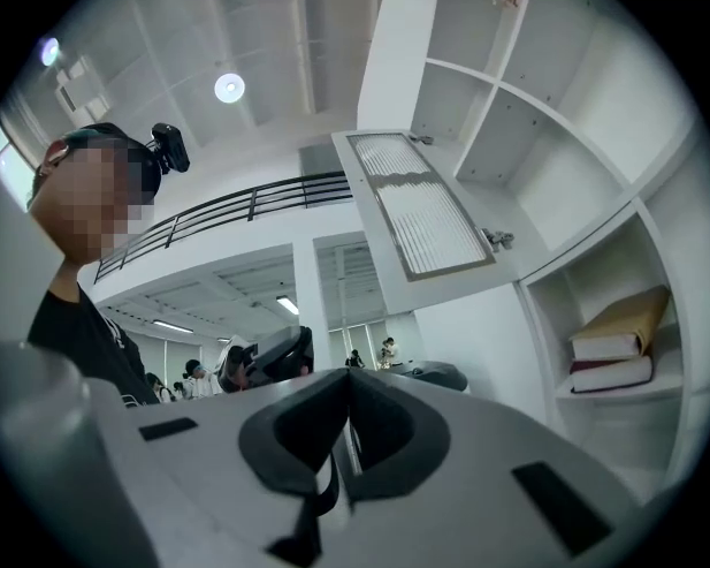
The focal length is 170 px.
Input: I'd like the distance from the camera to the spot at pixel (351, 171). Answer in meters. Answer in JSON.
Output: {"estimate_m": 0.40}
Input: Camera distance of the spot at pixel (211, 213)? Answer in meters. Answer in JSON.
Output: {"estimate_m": 2.16}
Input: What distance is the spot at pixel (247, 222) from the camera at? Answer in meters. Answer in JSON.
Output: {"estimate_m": 1.78}
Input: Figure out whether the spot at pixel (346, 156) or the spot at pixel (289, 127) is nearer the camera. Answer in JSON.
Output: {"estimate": "spot at pixel (346, 156)"}
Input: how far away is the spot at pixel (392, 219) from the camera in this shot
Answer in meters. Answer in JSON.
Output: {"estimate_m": 0.34}
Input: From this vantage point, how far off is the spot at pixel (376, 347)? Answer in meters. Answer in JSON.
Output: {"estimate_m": 6.30}
